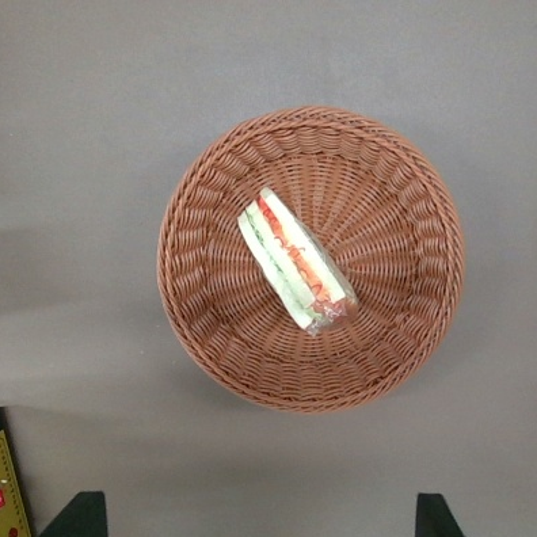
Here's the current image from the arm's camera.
Across the image, toward the sandwich at (297,259), which way does the basket at (208,327) need to go? Left or right?
right
Would a 0.2 m forward shift leave the gripper's fingertips beyond the basket at (208,327)?
no
